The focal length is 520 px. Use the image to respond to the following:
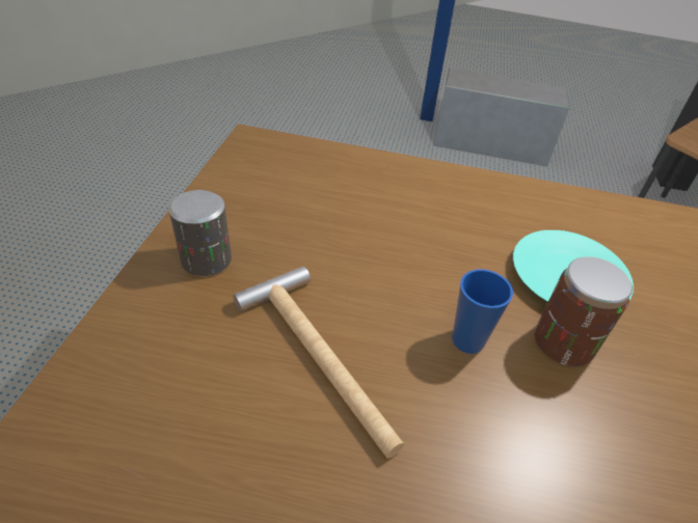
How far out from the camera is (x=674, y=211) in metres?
0.983

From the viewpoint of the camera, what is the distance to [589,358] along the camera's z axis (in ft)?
2.244

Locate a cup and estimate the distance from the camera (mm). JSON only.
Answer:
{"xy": [478, 315], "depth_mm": 640}

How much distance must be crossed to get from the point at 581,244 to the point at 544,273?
10.3 centimetres

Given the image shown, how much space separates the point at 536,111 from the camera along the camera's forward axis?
252.5 centimetres

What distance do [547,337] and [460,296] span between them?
0.147m

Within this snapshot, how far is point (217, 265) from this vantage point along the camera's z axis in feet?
2.541

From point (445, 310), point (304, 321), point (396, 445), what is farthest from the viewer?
point (445, 310)

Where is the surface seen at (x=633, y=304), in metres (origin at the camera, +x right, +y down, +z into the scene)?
(0.452, 0.069, 0.791)

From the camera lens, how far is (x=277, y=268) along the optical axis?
806 mm

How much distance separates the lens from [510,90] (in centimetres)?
256.1

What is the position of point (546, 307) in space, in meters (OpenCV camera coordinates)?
(0.272, 0.064, 0.691)

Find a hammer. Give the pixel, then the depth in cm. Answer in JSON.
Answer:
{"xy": [321, 353], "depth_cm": 66.5}

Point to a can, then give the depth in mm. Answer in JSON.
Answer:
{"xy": [200, 232], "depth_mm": 722}

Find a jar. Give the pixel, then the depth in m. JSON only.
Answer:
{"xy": [583, 310], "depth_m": 0.623}

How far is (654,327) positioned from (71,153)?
257.1 cm

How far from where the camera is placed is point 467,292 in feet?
2.259

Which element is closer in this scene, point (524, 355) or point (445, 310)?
point (524, 355)

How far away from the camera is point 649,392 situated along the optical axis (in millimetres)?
673

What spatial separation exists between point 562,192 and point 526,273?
0.952 ft

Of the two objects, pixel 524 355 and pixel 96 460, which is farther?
pixel 524 355
